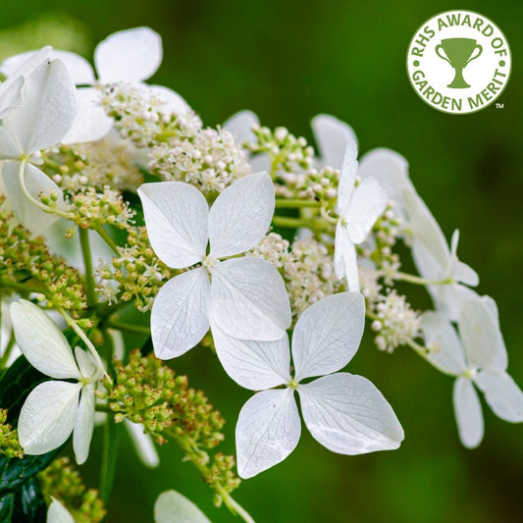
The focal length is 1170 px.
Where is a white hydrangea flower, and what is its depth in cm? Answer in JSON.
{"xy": [215, 279], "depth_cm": 26.3}
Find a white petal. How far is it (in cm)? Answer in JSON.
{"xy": [349, 415], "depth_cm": 26.4}
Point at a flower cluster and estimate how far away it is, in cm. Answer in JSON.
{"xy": [301, 269], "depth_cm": 28.2}
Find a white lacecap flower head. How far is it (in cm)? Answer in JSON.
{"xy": [317, 396], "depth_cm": 26.6}
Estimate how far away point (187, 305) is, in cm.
25.9
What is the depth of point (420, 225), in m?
0.327
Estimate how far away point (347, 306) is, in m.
0.263
